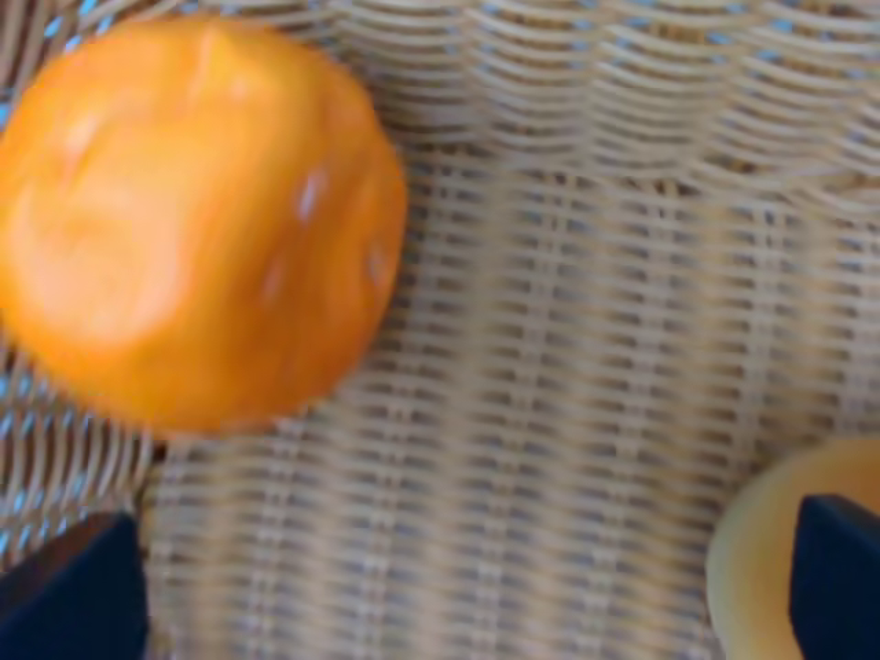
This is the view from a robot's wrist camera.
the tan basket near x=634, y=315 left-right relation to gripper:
right
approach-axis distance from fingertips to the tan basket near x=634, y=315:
8.3 centimeters
